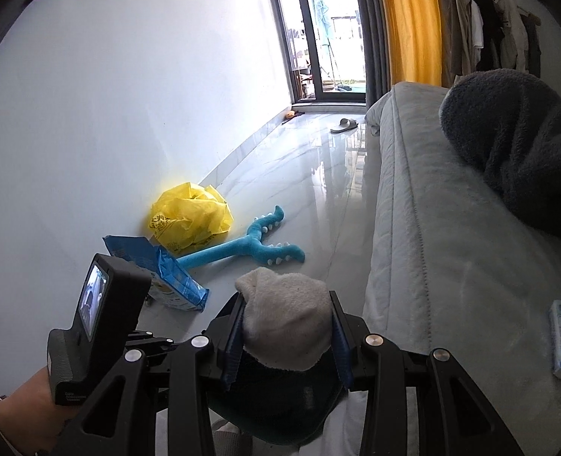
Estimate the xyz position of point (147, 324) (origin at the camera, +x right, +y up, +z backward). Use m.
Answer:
(-0.477, -0.336, -0.671)

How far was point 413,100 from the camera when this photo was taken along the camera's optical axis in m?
0.55

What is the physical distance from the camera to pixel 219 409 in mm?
246

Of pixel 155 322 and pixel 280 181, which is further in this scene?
pixel 280 181

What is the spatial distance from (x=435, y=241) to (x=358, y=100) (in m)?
2.13

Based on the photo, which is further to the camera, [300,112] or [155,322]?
[300,112]

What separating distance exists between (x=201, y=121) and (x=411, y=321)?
3.915 feet

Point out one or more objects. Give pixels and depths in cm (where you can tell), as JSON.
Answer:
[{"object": "bin", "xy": [280, 409]}, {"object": "white fluffy wad", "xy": [286, 311], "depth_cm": 9.3}]

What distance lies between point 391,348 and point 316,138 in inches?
61.61

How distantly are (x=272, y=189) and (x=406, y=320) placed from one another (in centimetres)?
98.1

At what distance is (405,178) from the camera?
30.8 centimetres

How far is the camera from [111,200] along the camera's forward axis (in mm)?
676

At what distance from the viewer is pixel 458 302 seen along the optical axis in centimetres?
13.8

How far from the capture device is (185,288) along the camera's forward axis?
0.62 m

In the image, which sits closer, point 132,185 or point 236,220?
point 132,185

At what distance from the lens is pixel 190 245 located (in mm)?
861

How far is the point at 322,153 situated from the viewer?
128.9 cm

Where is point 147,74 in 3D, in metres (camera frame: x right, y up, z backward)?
(-0.547, 0.637, -0.677)
